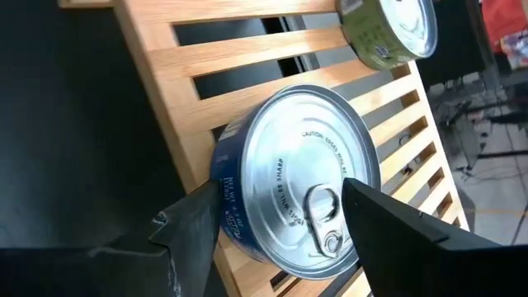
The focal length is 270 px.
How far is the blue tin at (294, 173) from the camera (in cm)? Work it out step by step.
Actual span ≈ 8.3 cm
Edges: (268, 261), (321, 86)
Apparent span = sqrt((321 - 268)^2 + (261 - 86)^2) = 183 px
Depth = focal length * actual span / apparent span = 270 * 8.3 / 183 = 12.2 cm
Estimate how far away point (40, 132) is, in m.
0.226
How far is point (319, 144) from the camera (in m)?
0.132
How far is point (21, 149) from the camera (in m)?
0.218
